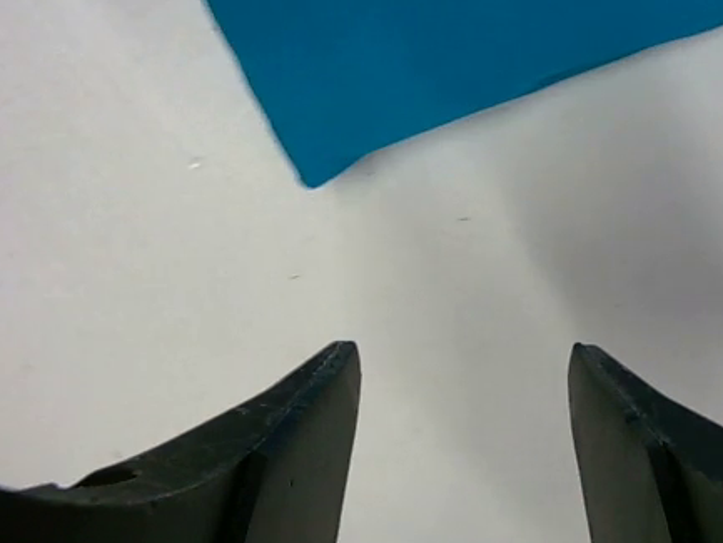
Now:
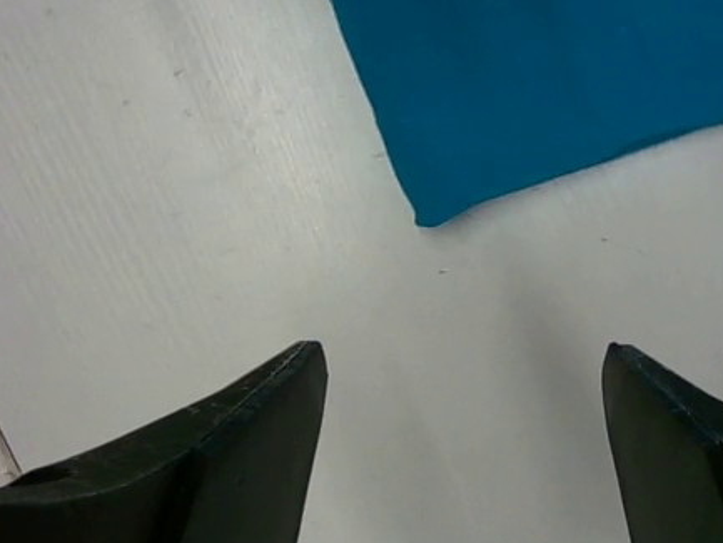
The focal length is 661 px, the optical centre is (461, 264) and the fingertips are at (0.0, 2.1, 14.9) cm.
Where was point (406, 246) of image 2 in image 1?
[294, 209]
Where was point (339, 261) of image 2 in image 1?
[222, 229]
